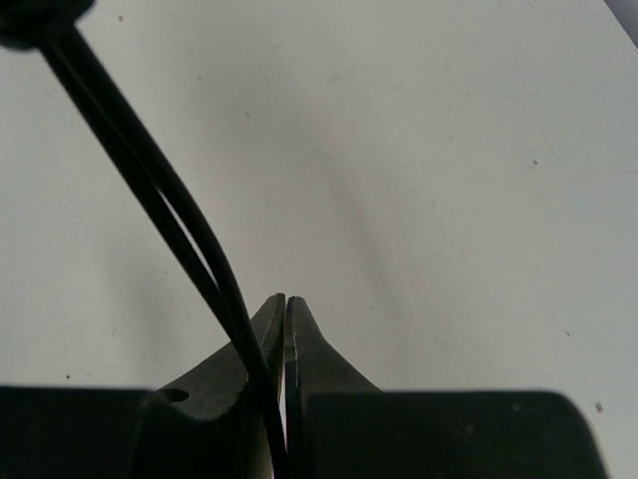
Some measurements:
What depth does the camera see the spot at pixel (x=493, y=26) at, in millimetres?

The spot at pixel (x=493, y=26) sits about 496 millimetres away.

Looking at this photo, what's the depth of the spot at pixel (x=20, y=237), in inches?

Its depth is about 14.5 inches.

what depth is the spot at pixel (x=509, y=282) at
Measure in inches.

Roughly 15.2 inches from the viewpoint.

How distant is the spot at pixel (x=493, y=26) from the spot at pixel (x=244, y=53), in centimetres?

I'd say 25.1 centimetres.

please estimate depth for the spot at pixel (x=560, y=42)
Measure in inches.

Approximately 19.4 inches.

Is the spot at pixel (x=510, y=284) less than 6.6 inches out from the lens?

No.

